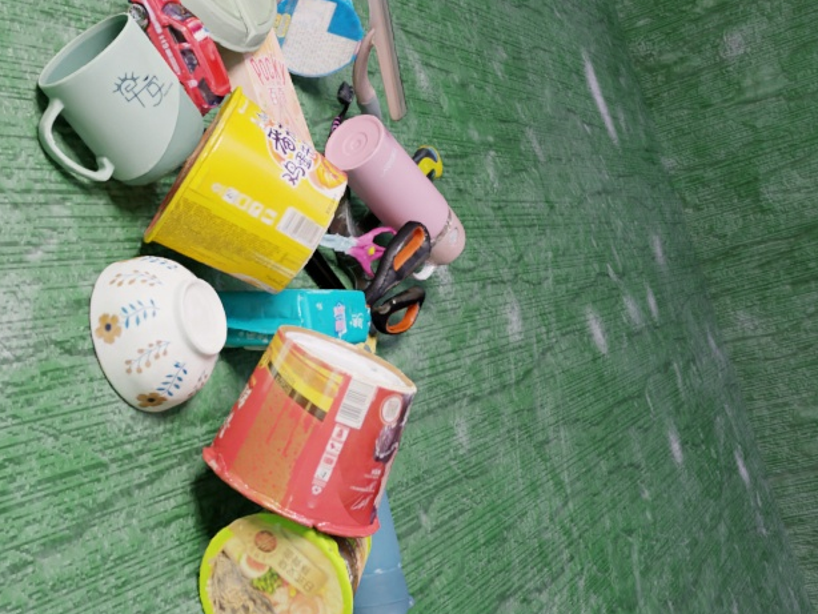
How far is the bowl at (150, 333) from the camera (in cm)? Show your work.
Opposite edges: (157, 256), (157, 412)
True span across the view ≈ 11.3 cm
Apparent span = 412 - 256 = 156 px
Focal length ≈ 1220 px
Distance = focal length × true span / apparent span = 1220 × 11.3 / 156 = 88.4 cm
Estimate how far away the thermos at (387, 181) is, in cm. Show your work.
Opposite edges: (340, 124), (454, 260)
True span across the view ≈ 17.9 cm
Apparent span = √((454 - 340)² + (260 - 124)²) = 177 px
Distance = focal length × true span / apparent span = 1220 × 17.9 / 177 = 123.4 cm
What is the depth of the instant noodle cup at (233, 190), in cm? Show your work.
Opposite edges: (242, 90), (147, 243)
True span across the view ≈ 13.7 cm
Apparent span = √((242 - 147)² + (243 - 90)²) = 180 px
Distance = focal length × true span / apparent span = 1220 × 13.7 / 180 = 92.9 cm
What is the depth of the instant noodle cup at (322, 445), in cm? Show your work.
Opposite edges: (202, 451), (378, 525)
True span across the view ≈ 13.7 cm
Apparent span = √((378 - 202)² + (525 - 451)²) = 191 px
Distance = focal length × true span / apparent span = 1220 × 13.7 / 191 = 87.5 cm
